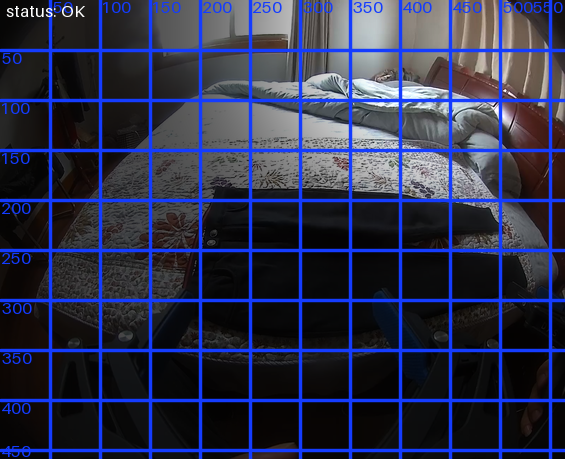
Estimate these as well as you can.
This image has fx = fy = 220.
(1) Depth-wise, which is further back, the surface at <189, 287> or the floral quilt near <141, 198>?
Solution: the floral quilt near <141, 198>
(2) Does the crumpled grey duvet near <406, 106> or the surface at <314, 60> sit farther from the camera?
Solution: the surface at <314, 60>
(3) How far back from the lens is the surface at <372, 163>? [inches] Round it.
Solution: 27 inches
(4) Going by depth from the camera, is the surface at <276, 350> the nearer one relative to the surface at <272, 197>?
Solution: yes
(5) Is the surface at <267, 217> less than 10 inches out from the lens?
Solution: no
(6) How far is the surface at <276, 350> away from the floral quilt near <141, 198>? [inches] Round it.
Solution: 21 inches
